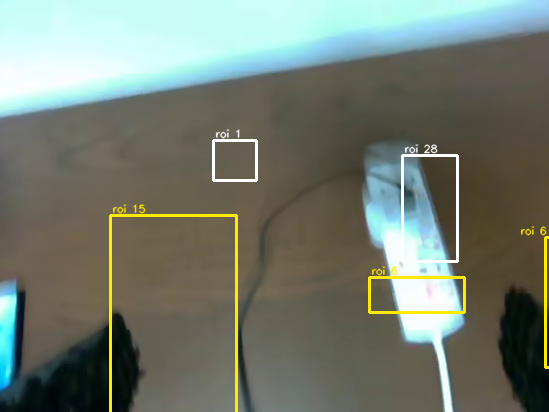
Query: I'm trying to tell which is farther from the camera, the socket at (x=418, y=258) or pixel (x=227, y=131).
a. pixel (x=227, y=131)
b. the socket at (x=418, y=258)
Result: a
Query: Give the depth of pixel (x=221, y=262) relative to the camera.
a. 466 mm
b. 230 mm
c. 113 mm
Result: a
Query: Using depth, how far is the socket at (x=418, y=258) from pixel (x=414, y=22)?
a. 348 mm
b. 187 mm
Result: a
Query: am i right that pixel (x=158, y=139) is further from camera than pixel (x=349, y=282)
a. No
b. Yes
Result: b
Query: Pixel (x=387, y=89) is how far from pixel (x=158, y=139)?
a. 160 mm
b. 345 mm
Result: b
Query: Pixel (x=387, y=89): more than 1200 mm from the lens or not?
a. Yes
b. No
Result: b
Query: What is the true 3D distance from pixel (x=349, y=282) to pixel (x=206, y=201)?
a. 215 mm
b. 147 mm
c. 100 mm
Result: a
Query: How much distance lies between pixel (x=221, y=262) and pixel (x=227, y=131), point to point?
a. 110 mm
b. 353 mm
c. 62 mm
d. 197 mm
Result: d
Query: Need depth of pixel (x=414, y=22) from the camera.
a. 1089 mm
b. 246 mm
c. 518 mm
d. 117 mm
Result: c
